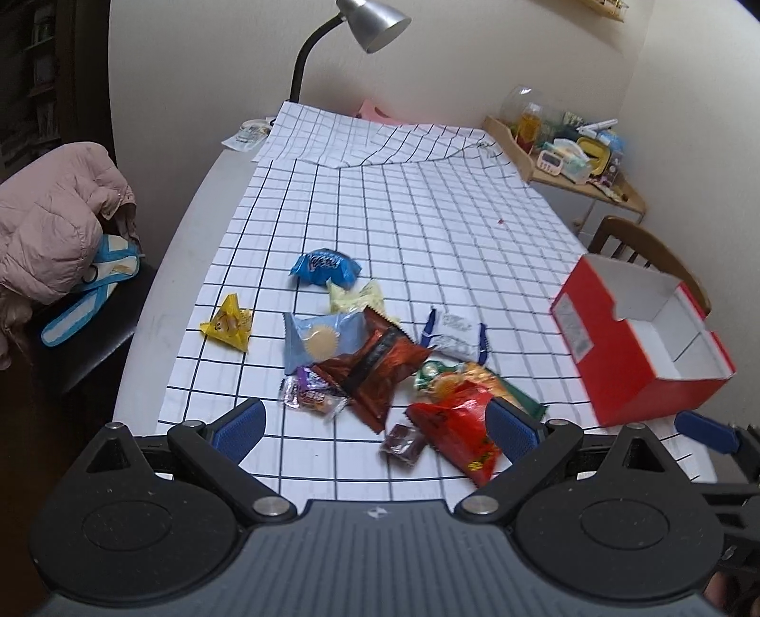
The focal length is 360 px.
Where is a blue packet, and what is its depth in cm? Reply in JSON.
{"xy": [318, 266], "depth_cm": 42.4}
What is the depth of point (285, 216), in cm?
54.3
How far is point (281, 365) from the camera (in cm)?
35.4
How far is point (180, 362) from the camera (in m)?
0.329
